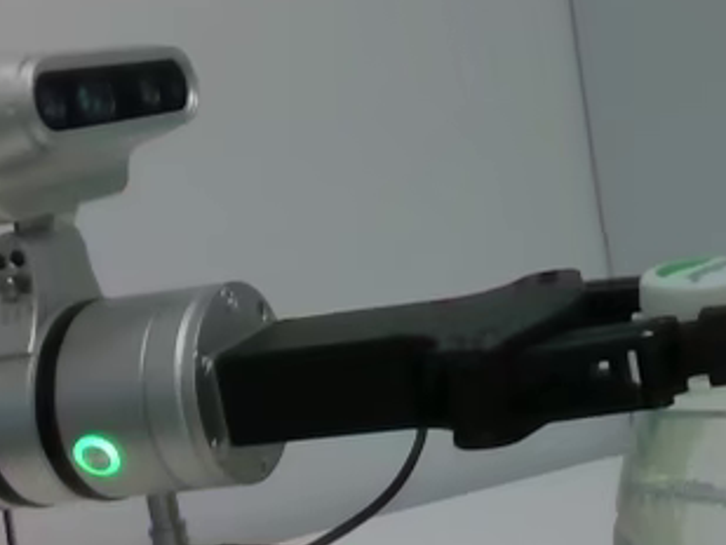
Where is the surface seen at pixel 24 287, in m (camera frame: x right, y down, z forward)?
(-0.096, 0.004, 0.421)

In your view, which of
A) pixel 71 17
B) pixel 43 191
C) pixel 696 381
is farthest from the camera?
pixel 71 17

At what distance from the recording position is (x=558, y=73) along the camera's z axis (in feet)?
2.950

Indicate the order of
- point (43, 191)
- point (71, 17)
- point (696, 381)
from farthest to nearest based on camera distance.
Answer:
point (71, 17) → point (43, 191) → point (696, 381)

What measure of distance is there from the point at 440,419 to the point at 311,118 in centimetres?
48.8

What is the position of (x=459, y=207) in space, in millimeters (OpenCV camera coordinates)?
(59, -40, 875)

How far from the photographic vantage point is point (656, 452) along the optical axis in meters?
0.358

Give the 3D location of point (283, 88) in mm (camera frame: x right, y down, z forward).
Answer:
(-47, -108, 834)

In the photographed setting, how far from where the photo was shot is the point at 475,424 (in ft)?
1.198

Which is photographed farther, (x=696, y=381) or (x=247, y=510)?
(x=247, y=510)

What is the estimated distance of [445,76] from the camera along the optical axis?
34.26 inches

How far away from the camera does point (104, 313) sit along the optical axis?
0.417 metres

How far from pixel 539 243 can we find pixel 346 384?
20.87 inches

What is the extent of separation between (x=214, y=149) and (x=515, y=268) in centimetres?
20.4

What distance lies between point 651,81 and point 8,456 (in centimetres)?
52.1

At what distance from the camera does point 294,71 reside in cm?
83.6

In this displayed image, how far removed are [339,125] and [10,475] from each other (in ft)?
1.514

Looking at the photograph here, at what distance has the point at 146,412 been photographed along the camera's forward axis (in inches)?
15.58

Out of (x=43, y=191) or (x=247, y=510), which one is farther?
(x=247, y=510)

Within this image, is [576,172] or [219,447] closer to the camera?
[219,447]

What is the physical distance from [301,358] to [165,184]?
444 mm

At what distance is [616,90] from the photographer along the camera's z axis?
865mm

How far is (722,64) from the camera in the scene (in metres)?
0.764
